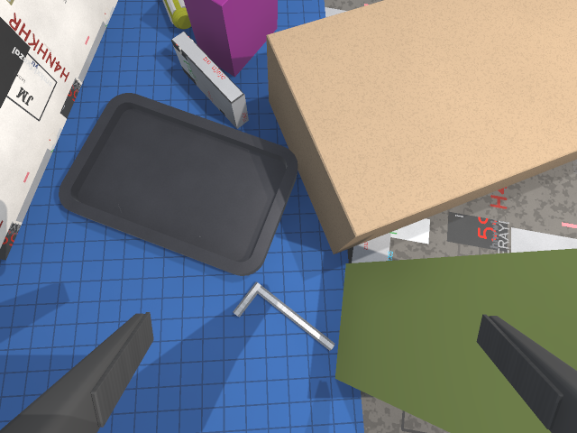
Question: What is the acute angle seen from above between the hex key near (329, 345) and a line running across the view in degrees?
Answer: 37

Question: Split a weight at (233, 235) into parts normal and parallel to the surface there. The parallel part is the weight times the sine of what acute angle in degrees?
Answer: 0

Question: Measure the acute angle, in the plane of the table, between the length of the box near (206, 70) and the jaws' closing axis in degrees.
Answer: 48

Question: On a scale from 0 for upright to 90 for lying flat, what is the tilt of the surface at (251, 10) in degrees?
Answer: 0

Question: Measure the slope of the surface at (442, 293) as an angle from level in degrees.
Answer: 65

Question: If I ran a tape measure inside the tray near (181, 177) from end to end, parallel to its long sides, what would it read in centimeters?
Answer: 13

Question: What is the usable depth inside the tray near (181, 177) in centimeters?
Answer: 1

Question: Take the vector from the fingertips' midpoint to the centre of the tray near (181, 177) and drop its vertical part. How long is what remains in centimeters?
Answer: 12

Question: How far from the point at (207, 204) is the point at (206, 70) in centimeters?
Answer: 9

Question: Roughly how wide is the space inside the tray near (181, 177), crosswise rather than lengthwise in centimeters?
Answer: 8

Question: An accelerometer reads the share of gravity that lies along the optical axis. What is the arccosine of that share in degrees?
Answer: 14

